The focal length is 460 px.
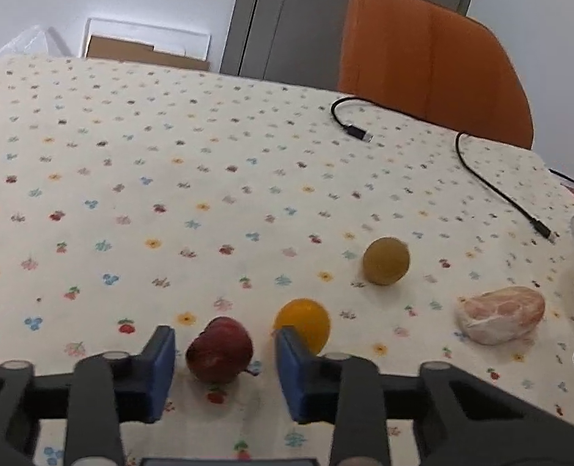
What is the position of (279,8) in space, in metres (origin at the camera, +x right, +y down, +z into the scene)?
(-0.009, -0.812, 1.514)

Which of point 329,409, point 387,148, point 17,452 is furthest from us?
point 387,148

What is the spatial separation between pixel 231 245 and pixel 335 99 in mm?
311

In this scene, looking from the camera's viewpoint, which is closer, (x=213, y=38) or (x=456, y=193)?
(x=456, y=193)

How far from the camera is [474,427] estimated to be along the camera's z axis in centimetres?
7.0

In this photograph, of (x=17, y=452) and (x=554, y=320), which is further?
(x=554, y=320)

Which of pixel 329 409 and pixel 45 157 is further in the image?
pixel 45 157

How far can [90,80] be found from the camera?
37.3 centimetres

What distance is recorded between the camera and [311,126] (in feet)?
1.359

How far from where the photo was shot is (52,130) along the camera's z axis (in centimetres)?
28.1

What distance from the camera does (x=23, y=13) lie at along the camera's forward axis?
134.4cm

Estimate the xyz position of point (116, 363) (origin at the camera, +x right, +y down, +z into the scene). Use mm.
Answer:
(-37, 29, 93)

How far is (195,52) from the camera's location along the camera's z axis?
1546mm

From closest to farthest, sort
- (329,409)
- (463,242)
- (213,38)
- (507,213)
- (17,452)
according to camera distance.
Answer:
(17,452) < (329,409) < (463,242) < (507,213) < (213,38)

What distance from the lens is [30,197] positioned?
0.217 metres

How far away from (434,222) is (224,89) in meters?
0.245

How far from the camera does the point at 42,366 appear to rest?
0.143 meters

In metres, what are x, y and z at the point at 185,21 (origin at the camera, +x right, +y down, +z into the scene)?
(-0.351, -0.771, 1.495)

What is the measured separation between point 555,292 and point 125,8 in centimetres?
161.0

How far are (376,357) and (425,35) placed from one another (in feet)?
2.058

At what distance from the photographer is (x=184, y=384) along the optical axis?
15.9 centimetres

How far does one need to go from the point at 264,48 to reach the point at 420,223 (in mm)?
1455

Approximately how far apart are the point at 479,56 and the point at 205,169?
0.645 metres
